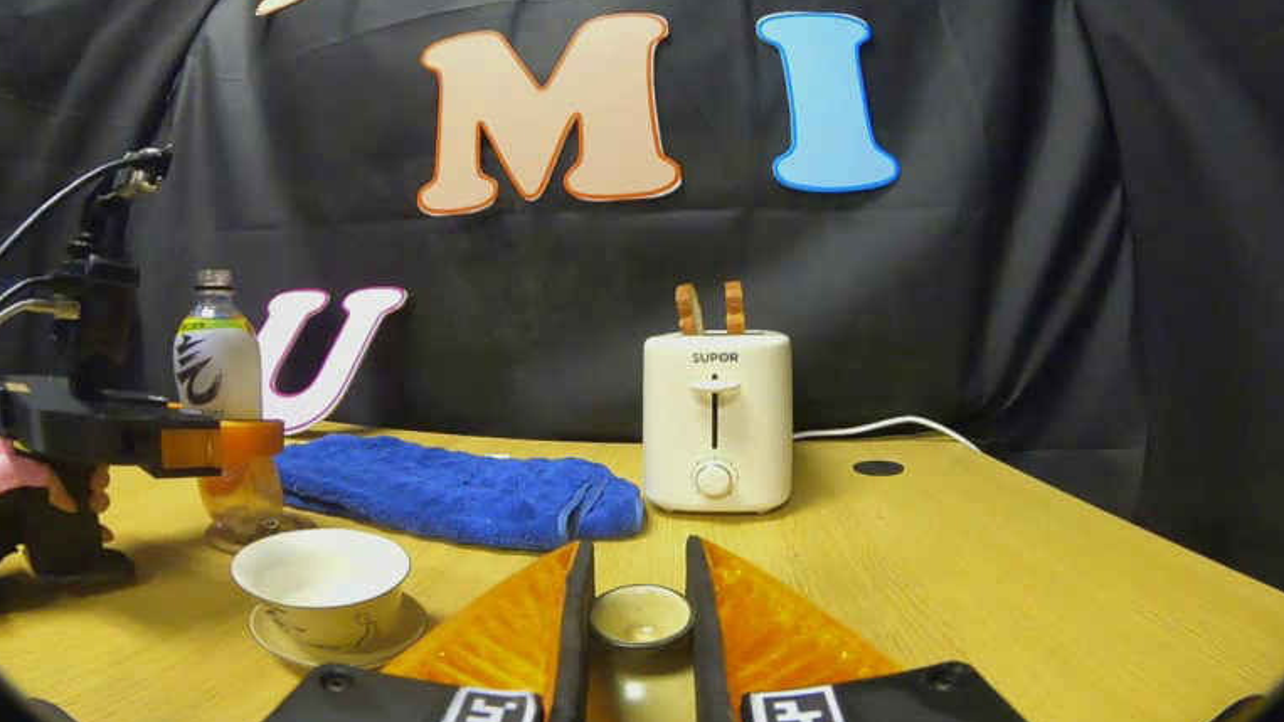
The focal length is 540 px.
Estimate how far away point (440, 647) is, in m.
0.082
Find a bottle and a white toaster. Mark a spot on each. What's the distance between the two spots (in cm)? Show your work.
Bottle: at (216, 340), depth ≈ 28.5 cm
White toaster: at (717, 424), depth ≈ 42.5 cm
Offset across the image ≈ 36.3 cm
Depth offset = 42.5 − 28.5 = 14.0 cm
Straight-line distance = √(offset across the image² + depth offset²) = √(36.3² + 14.0²) = 38.9 cm
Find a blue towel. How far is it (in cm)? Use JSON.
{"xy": [433, 492], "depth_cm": 40.6}
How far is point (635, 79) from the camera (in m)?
0.682
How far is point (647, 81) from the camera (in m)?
0.680
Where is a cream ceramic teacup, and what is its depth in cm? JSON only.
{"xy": [320, 576], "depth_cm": 20.9}
